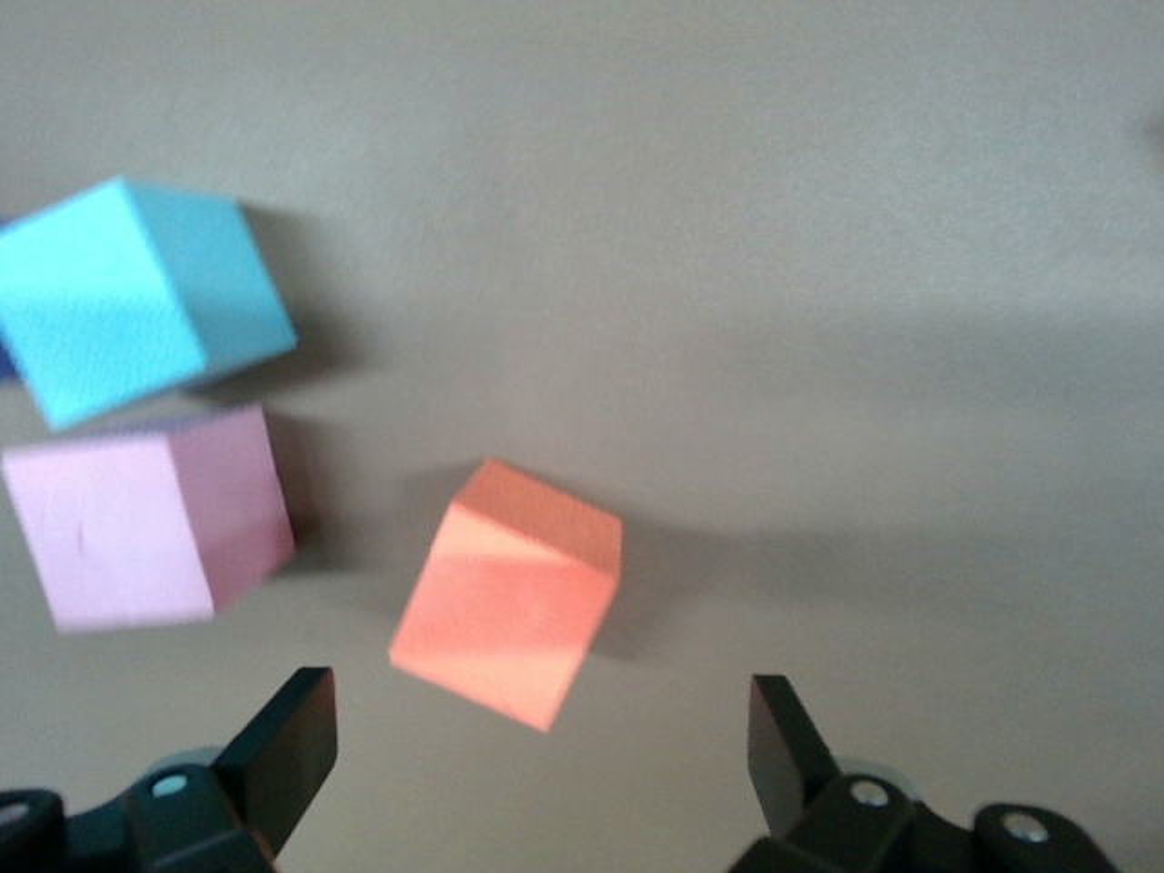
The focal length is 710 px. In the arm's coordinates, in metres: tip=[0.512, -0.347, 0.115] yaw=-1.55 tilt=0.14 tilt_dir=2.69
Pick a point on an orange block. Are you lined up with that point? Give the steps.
Orange block: pixel (519, 577)
Where the gripper would land: (568, 593)
Offset right in the image ≈ -0.016 m
Offset up in the image ≈ 0.005 m
Image right, in the arm's axes = (cos(yaw), sin(yaw)) = (cos(-1.55), sin(-1.55)) = (0.021, -1.000)
Image up, in the arm's axes = (-sin(yaw), cos(yaw)) = (1.000, 0.021)
Move = offset right · image right + offset up · image up = -0.016 · (0.021, -1.000) + 0.005 · (1.000, 0.021) = (0.005, 0.016) m
Goal = tip + move = (0.512, -0.347) + (0.005, 0.016) = (0.517, -0.331) m
Distance to move = √(0.005² + 0.016²) = 0.017 m
Lined up (within 0.02 m)? 0.017 < 0.02, so yes
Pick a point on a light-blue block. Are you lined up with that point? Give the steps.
Light-blue block: pixel (139, 291)
Where the gripper would land: (568, 593)
Offset right in the image ≈ -0.128 m
Offset up in the image ≈ 0.100 m
Image right, in the arm's axes = (cos(yaw), sin(yaw)) = (cos(-1.55), sin(-1.55)) = (0.021, -1.000)
Image up, in the arm's axes = (-sin(yaw), cos(yaw)) = (1.000, 0.021)
Move = offset right · image right + offset up · image up = -0.128 · (0.021, -1.000) + 0.100 · (1.000, 0.021) = (0.097, 0.130) m
Goal = tip + move = (0.512, -0.347) + (0.097, 0.130) = (0.609, -0.217) m
Distance to move = √(0.097² + 0.130²) = 0.162 m
Lined up (within 0.02 m)? 0.162 ≥ 0.02, so no
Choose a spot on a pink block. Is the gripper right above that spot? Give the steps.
Pink block: pixel (155, 526)
Where the gripper would land: (568, 593)
Offset right in the image ≈ -0.139 m
Offset up in the image ≈ 0.023 m
Image right, in the arm's axes = (cos(yaw), sin(yaw)) = (cos(-1.55), sin(-1.55)) = (0.021, -1.000)
Image up, in the arm's axes = (-sin(yaw), cos(yaw)) = (1.000, 0.021)
Move = offset right · image right + offset up · image up = -0.139 · (0.021, -1.000) + 0.023 · (1.000, 0.021) = (0.020, 0.139) m
Goal = tip + move = (0.512, -0.347) + (0.020, 0.139) = (0.532, -0.208) m
Distance to move = √(0.020² + 0.139²) = 0.140 m
Lined up (within 0.02 m)? 0.140 ≥ 0.02, so no
